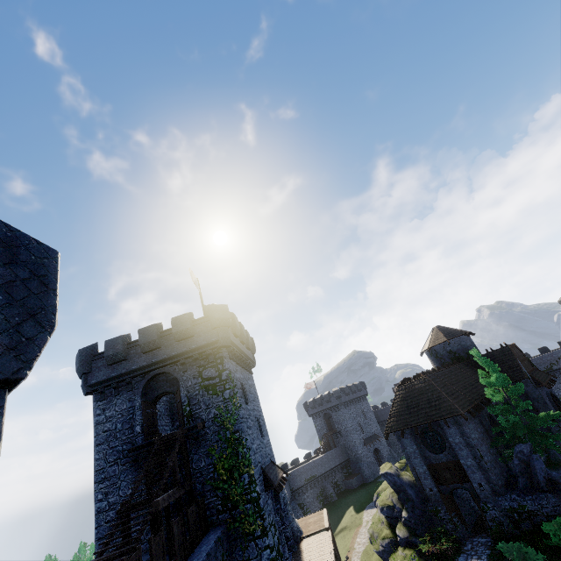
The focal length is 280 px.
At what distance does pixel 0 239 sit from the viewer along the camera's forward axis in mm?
3396

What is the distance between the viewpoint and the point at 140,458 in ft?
58.6

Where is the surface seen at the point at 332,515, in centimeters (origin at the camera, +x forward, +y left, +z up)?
(4388, -816, -3681)

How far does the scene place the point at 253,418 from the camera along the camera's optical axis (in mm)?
22172

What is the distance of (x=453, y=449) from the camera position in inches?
842

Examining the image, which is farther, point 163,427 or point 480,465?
point 163,427

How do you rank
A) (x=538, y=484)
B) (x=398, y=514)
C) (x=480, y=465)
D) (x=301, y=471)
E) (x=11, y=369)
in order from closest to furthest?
(x=11, y=369)
(x=538, y=484)
(x=480, y=465)
(x=398, y=514)
(x=301, y=471)

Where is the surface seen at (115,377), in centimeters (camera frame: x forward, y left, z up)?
(1989, 1172, -687)

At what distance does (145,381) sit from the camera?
19.9m

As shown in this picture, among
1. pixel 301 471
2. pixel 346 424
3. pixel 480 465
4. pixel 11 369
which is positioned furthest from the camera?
pixel 346 424

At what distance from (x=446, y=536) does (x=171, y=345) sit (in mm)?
24490

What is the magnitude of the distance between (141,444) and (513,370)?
3399cm

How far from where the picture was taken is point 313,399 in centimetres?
6512

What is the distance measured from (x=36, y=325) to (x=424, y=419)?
26.5 metres

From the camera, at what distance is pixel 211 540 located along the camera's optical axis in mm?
13766

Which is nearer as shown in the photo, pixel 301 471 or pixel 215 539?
pixel 215 539

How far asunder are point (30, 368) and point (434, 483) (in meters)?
28.3

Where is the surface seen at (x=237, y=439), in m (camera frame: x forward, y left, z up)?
(17.75, 2.69, -10.07)

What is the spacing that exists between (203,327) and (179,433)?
22.8ft

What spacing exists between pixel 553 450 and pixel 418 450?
8.54 meters

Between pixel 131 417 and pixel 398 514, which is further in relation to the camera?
pixel 398 514

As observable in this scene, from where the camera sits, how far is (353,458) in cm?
5672

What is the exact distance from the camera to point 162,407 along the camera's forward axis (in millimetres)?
25188
